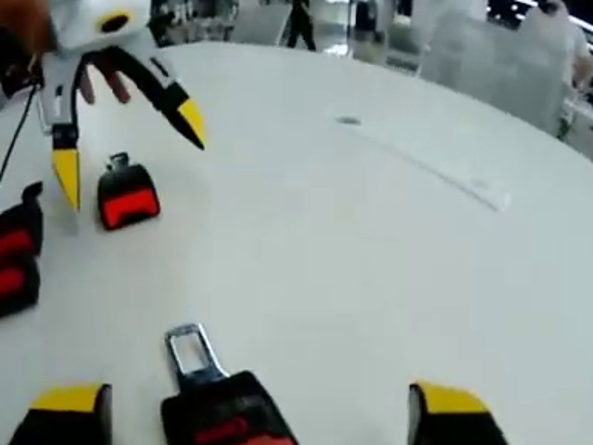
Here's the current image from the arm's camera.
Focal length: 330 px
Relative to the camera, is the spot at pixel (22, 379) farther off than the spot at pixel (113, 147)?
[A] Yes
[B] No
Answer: [B] No
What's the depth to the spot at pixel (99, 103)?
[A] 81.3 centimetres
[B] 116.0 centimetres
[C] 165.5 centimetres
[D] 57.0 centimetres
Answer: [D] 57.0 centimetres
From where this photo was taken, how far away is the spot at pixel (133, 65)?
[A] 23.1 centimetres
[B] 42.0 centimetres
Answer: [A] 23.1 centimetres
